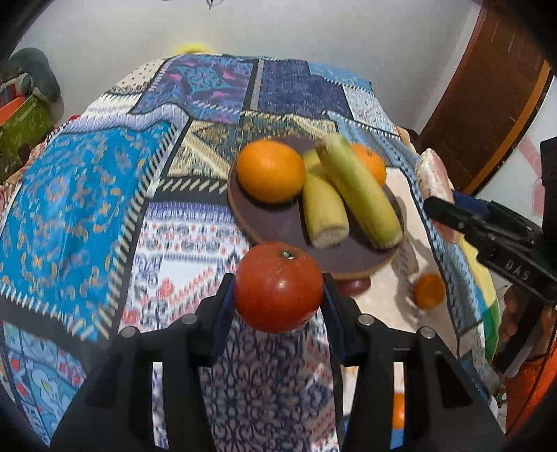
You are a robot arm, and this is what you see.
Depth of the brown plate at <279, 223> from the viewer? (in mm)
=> Around 194 mm
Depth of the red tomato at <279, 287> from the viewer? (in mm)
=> Around 89 mm
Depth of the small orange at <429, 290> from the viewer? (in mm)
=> Around 167 mm
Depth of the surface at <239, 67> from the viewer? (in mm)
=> Around 382 mm
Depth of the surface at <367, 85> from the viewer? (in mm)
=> Around 453 mm
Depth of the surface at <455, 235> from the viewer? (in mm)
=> Around 129 mm
